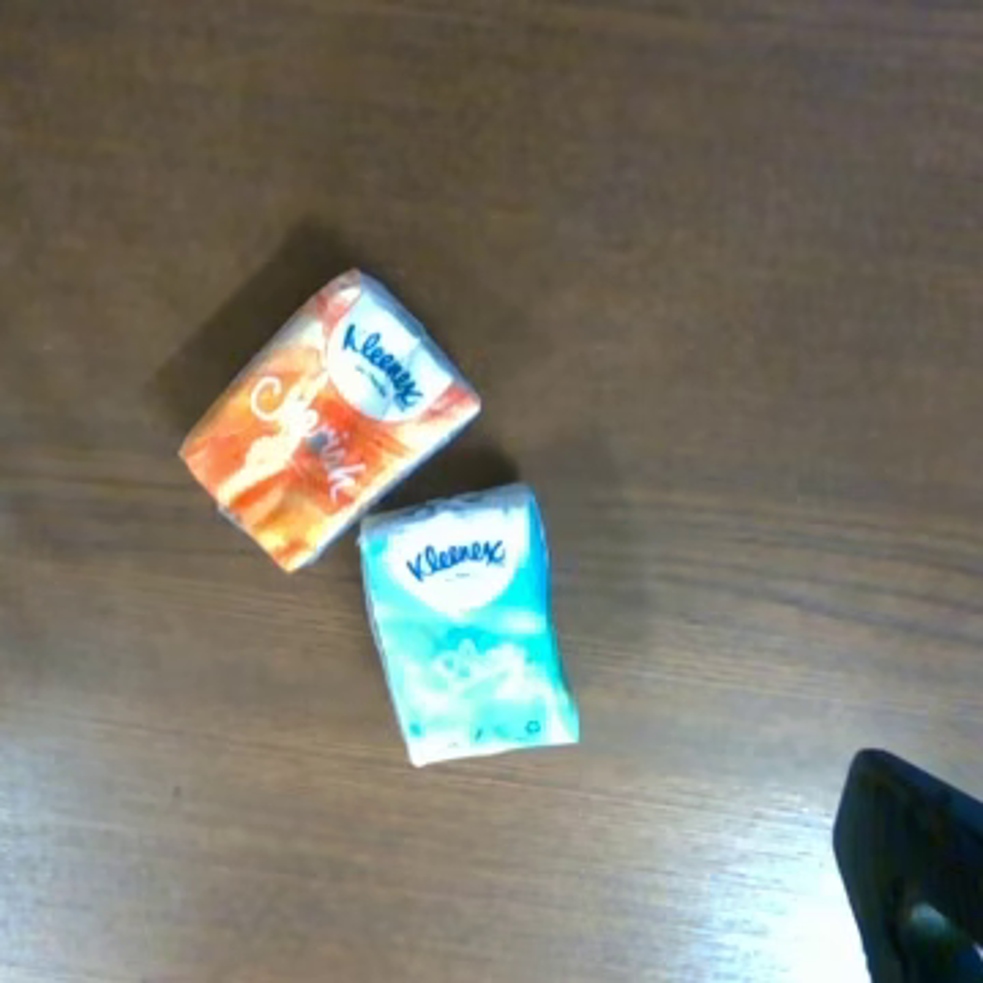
| the teal Kleenex pack at pixel (x=454, y=555) width (centimeters) | 5.0 |
| the teal Kleenex pack at pixel (x=454, y=555) tip-to-tip length (centimeters) | 7.6 |
| the orange Kleenex pack at pixel (x=345, y=405) length estimate (centimeters) | 7.7 |
